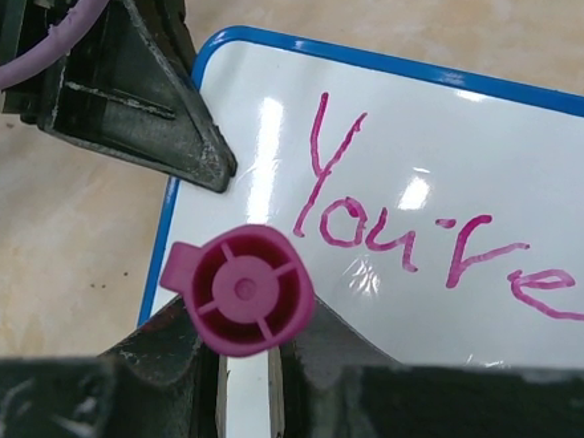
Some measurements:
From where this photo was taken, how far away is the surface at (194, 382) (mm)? Roughly 66 millimetres.
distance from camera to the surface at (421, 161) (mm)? Estimated at 176 millimetres.
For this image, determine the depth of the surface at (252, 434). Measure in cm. I'd estimate 21.8 centimetres.
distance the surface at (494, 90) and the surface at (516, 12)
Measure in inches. It's about 9.0 inches.
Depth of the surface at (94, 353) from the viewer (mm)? Its depth is about 305 millimetres.
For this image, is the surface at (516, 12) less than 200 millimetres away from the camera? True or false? False
